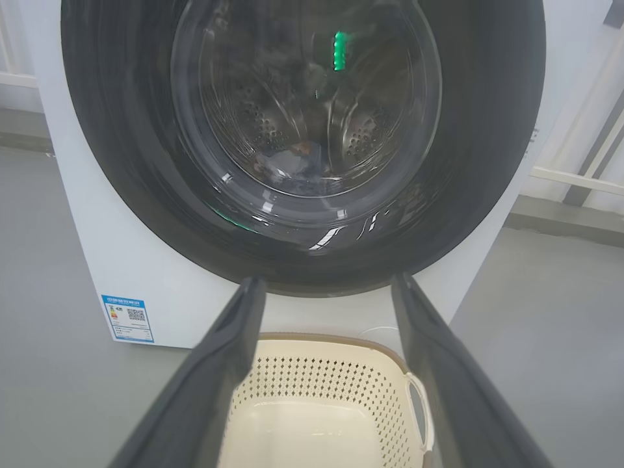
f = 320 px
Question: Depth reading at the door at (116, 163)?
Answer: roughly 0.346 m

Question: Is the spot at (235, 238) more distant from the camera than 0.23 m?
Answer: yes

Question: distance from camera to the spot at (379, 324)?
Answer: roughly 0.527 m

Question: Which one is deeper in the image, the spot at (71, 264) or the spot at (304, 93)?
Answer: the spot at (71, 264)

Question: How far does the spot at (396, 51) lie from the point of view of this shot?
Answer: roughly 0.315 m

Question: What's the range from the camera to the spot at (483, 307)?
Answer: roughly 0.794 m

Question: Measure how far the door at (116, 163) and the spot at (235, 238) are from each other.
Answer: roughly 0.152 m

Question: Estimate the true distance between the spot at (396, 51) and the spot at (483, 307).
Answer: roughly 0.714 m

